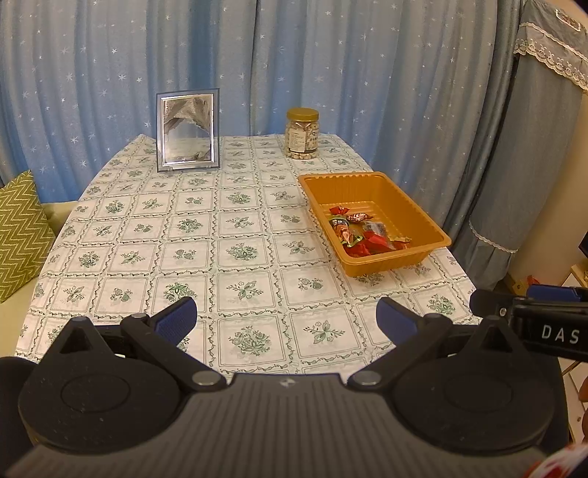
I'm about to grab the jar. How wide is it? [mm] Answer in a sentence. The width across the jar works out to 95 mm.
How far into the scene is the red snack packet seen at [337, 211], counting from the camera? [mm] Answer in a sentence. Looking through the camera, the red snack packet seen at [337, 211] is about 557 mm away.
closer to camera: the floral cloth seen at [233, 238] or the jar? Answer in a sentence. Looking at the floral cloth seen at [233, 238] and the jar, what sits nearer the lens is the floral cloth.
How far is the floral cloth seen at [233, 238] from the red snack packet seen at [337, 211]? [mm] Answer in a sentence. The segment joining the floral cloth seen at [233, 238] and the red snack packet seen at [337, 211] has a length of 217 mm.
